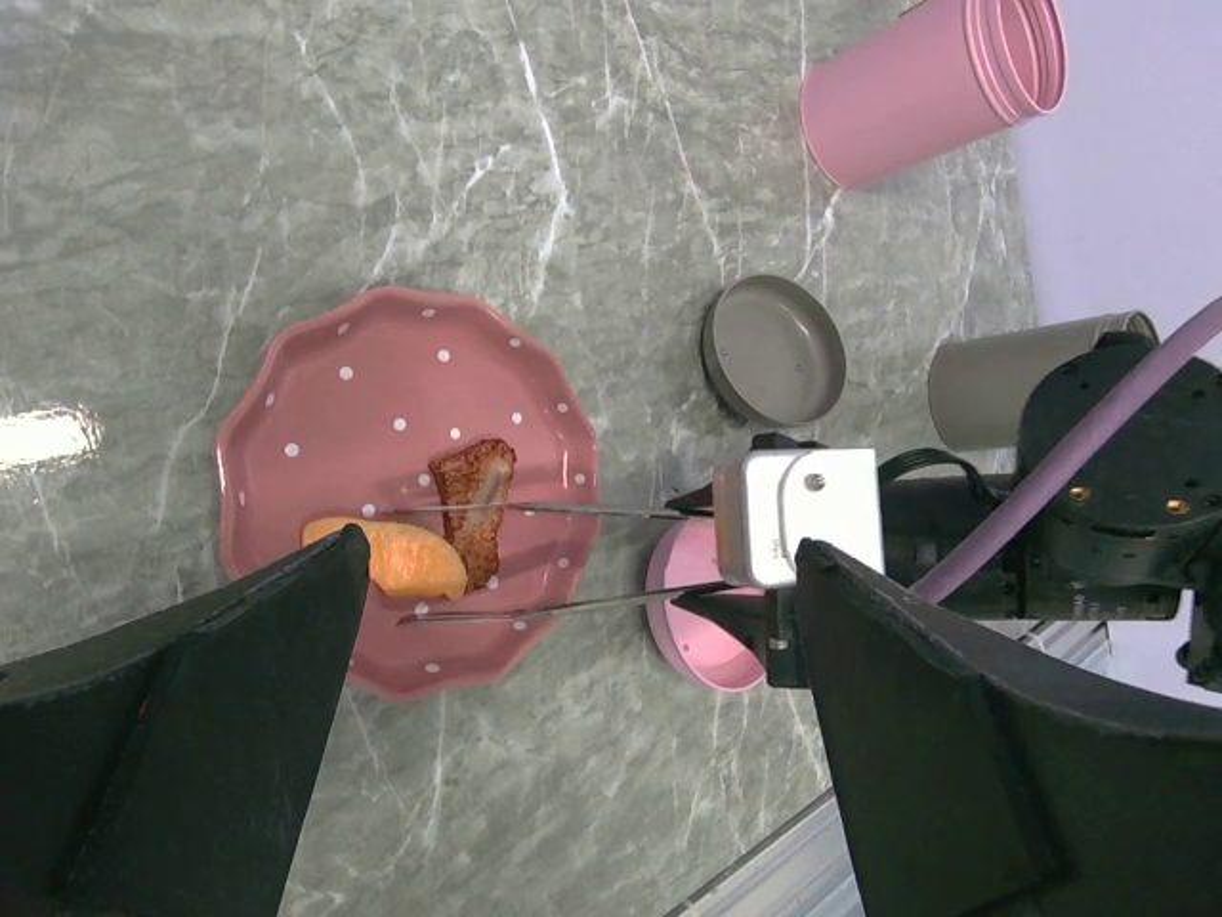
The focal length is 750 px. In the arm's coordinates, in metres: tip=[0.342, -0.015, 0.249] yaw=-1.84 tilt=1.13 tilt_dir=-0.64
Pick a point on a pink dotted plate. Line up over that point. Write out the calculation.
Pink dotted plate: at (401, 377)
Spot straight below the gripper: (284, 551)
Offset right in the picture: about 0.047 m
Offset up in the picture: about 0.086 m
Picture right, in the arm's axes = (cos(yaw), sin(yaw)) = (cos(-1.84), sin(-1.84)) = (-0.266, -0.964)
Picture up, in the arm's axes = (-sin(yaw), cos(yaw)) = (0.964, -0.266)
Move = offset right * picture right + offset up * picture up = 0.047 * (-0.266, -0.964) + 0.086 * (0.964, -0.266) = (0.070, -0.068) m
Target = tip + move = (0.342, -0.015) + (0.070, -0.068) = (0.412, -0.083) m
Distance to move = sqrt(0.070^2 + (-0.068)^2) = 0.098 m
Already lined up (within 0.02 m)? 0.098 >= 0.02, so no
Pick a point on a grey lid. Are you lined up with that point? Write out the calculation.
Grey lid: at (774, 352)
Spot straight below the gripper: (284, 551)
Offset right in the picture: about 0.322 m
Offset up in the picture: about 0.146 m
Picture right, in the arm's axes = (cos(yaw), sin(yaw)) = (cos(-1.84), sin(-1.84)) = (-0.266, -0.964)
Picture up, in the arm's axes = (-sin(yaw), cos(yaw)) = (0.964, -0.266)
Move = offset right * picture right + offset up * picture up = 0.322 * (-0.266, -0.964) + 0.146 * (0.964, -0.266) = (0.055, -0.349) m
Target = tip + move = (0.342, -0.015) + (0.055, -0.349) = (0.397, -0.364) m
Distance to move = sqrt(0.055^2 + (-0.349)^2) = 0.353 m
Lined up (within 0.02 m)? 0.353 >= 0.02, so no
